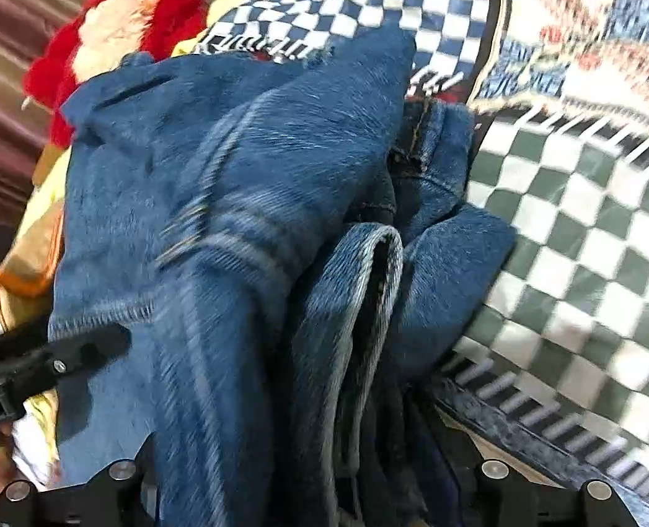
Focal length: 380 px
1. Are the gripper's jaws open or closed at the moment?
They look open
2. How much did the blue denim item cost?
I can't tell its price from the photo.
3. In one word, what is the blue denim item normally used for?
Wearing
4. Tell me how far into the scene the spot near <118, 33> sits, measured from the camera. Roughly is fine.
363 mm
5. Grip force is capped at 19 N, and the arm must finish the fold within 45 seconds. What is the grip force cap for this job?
19 N
